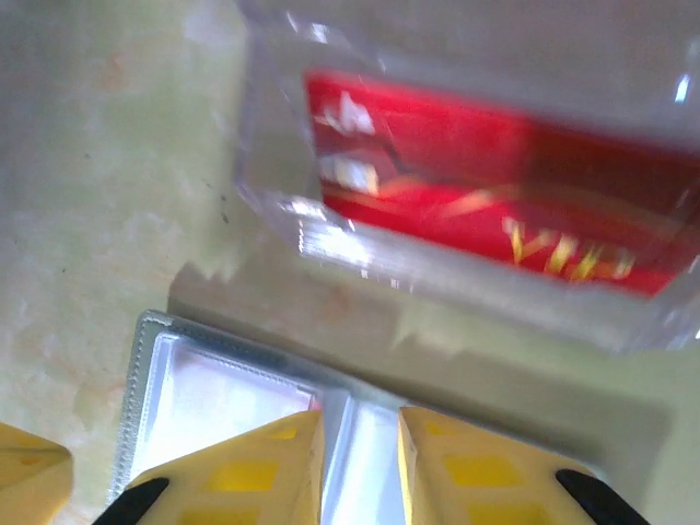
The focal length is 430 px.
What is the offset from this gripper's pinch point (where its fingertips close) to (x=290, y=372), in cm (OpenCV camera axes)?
(-2.3, 0.0, 4.8)

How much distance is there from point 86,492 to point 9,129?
6.14 inches

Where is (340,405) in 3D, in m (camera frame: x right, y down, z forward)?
(-0.004, 0.044, 0.133)

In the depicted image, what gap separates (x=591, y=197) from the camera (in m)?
0.085

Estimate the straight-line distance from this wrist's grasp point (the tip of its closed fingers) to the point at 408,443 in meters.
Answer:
0.018

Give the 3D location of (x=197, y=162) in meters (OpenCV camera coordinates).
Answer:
(-0.056, -0.036, 0.152)

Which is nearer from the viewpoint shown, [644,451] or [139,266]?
[644,451]

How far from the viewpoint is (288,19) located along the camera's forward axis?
0.453 ft

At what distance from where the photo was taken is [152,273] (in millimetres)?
161

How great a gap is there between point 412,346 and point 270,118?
0.088m

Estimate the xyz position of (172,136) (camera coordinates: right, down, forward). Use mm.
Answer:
(-66, -46, 154)

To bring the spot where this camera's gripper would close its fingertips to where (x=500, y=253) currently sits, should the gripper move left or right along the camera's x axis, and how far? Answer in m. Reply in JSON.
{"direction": "right", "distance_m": 0.035}

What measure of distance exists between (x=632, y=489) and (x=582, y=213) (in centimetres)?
8.7

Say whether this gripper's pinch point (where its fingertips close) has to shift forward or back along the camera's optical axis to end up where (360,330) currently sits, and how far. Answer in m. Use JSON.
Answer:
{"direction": "forward", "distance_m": 0.047}

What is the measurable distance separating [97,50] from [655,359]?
0.704 feet

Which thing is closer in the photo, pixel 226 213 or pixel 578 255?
pixel 578 255

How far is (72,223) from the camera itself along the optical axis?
17.0 centimetres

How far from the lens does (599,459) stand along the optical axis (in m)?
0.122

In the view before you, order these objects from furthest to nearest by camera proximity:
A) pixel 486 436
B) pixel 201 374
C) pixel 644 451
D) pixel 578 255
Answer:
pixel 201 374, pixel 644 451, pixel 578 255, pixel 486 436

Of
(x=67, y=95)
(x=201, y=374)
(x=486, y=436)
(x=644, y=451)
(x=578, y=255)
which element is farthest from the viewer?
(x=67, y=95)

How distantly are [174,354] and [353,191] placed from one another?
87 millimetres

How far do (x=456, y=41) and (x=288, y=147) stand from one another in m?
0.061

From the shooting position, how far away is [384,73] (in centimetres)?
13.0

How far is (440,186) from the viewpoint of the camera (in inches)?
3.82

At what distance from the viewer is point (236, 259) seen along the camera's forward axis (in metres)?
0.150

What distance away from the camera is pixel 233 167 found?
0.485 ft

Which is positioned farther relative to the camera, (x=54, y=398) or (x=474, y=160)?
(x=54, y=398)
